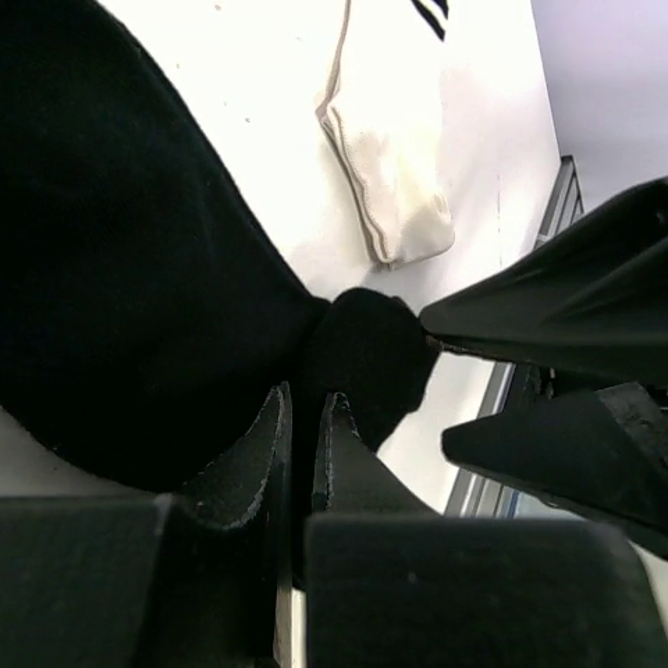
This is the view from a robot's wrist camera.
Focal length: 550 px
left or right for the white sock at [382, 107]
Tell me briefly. Should be right.
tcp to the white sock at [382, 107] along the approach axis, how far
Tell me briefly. 5.2 inches.
